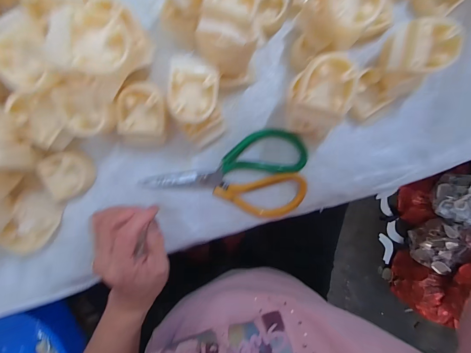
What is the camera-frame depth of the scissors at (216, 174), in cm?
30.8
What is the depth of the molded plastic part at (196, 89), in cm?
25.2
